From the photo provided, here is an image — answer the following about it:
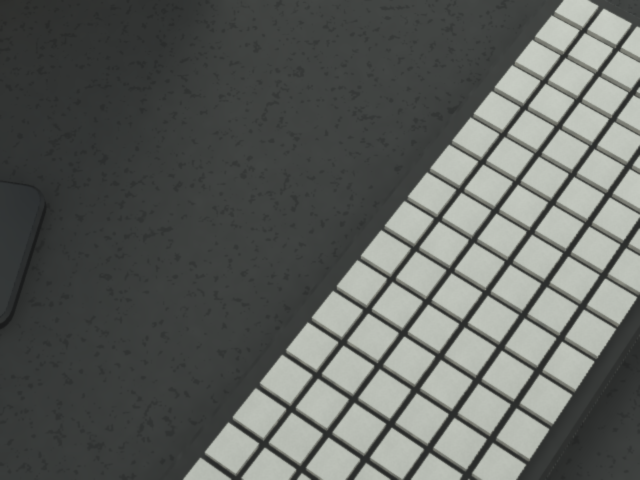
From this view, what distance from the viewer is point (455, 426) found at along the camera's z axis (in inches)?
21.52

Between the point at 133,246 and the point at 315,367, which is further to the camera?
the point at 133,246

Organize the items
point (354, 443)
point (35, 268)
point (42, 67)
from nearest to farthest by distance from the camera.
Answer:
point (354, 443), point (35, 268), point (42, 67)

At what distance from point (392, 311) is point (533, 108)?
12.9 cm

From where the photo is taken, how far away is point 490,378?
55.7 centimetres

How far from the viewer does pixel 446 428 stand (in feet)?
1.802

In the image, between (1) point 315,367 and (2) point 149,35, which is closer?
(1) point 315,367

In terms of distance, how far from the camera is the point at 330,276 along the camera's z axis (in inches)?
22.98

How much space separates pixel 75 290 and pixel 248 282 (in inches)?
3.11

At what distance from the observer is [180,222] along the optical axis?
613 millimetres

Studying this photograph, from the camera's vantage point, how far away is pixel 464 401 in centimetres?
55.5

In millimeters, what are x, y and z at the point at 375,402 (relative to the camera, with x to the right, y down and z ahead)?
(23, 69, 552)

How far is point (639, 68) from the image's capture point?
25.09 inches

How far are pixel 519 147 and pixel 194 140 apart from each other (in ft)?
0.514

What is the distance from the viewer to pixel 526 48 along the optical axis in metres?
0.642

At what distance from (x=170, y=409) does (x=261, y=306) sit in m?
0.063

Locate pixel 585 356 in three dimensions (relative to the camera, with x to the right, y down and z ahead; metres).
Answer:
(0.115, 0.050, 0.563)

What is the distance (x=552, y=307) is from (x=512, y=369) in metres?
0.036

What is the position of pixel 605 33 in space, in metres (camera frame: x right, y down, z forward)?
(0.142, -0.103, 0.647)

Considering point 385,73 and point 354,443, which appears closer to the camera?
point 354,443

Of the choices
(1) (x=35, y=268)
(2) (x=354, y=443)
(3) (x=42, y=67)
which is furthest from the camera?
(3) (x=42, y=67)

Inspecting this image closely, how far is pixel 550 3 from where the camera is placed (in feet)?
2.166

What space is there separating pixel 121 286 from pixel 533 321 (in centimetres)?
18.7
